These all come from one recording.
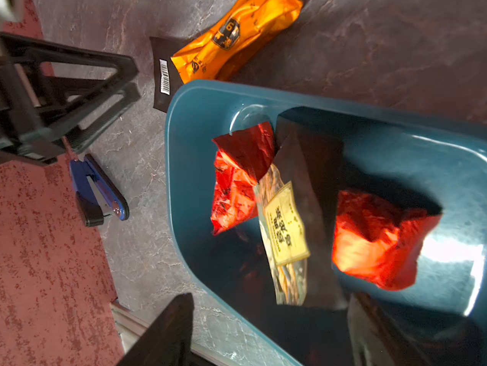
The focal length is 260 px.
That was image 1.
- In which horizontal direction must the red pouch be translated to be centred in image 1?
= left
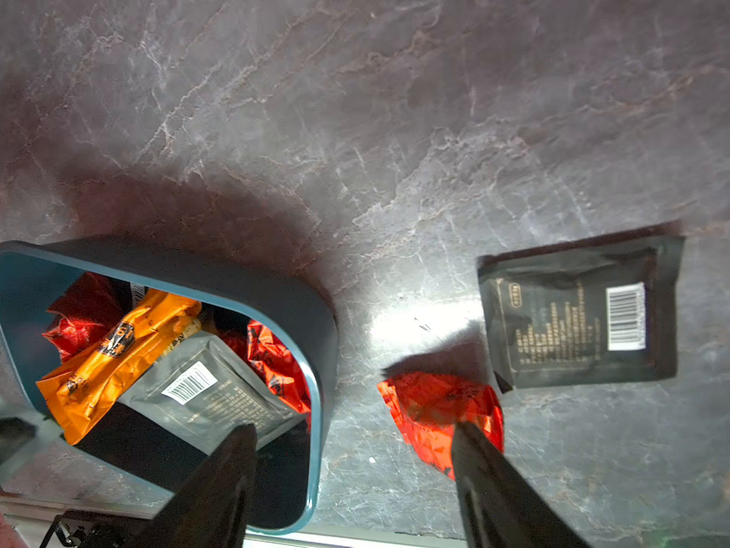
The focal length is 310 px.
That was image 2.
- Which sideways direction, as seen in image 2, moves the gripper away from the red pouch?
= right
